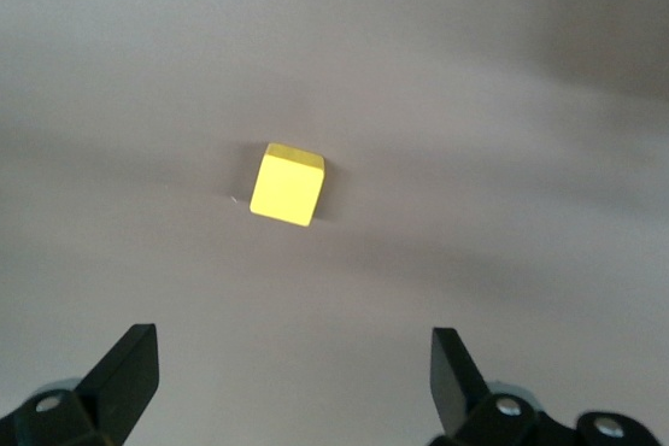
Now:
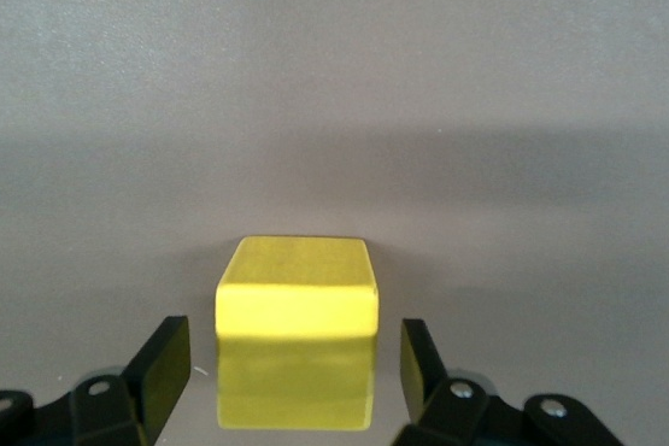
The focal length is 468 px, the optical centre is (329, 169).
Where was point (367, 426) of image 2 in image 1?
[308, 223]
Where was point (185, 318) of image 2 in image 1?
on the gripper
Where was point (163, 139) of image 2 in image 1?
[246, 88]
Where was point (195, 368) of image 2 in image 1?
[232, 197]
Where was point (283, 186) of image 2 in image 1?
[294, 123]
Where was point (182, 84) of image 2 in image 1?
[261, 67]
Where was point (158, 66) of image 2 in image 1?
[252, 56]
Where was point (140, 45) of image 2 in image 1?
[247, 44]
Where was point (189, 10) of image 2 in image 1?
[273, 35]
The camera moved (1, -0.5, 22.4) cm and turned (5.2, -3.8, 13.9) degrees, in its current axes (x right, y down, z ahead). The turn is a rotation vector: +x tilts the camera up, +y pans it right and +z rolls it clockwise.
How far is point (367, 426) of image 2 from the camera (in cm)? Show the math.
Match in image 1: (308, 223)
Lens distortion: small
Corrected for the turn = (308, 223) rotated by (-5.2, 3.8, -13.9) degrees = (358, 266)
Shift in y = 266 - 426 = -160 px
Pixels from centre = 266 - 169 = 97 px
Depth = (focal length * move down - pixels from centre * move ahead) / shift = (468 * (-0.5) - 97 * 22.4) / (-160) = (-234 - 2172.8) / (-160) = -2406.8 / (-160) = 15.0 cm
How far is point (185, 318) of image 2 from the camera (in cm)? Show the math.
Match in image 1: it moves with the camera, so can't triangulate
Depth ≈ 15.3 cm
